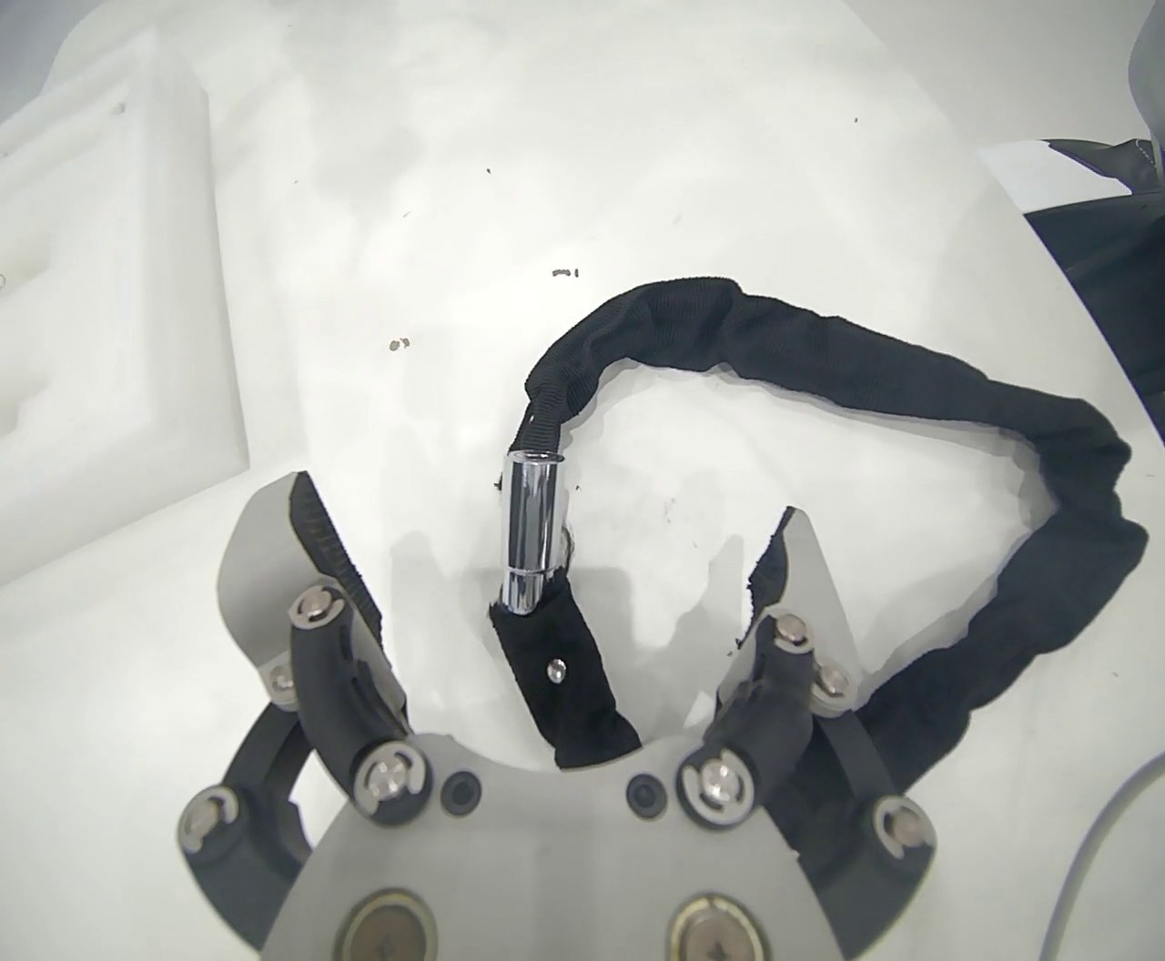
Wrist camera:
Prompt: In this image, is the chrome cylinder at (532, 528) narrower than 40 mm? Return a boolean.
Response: true

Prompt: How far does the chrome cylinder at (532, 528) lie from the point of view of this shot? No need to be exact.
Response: 13 cm

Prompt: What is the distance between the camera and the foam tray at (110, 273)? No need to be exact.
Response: 18 cm

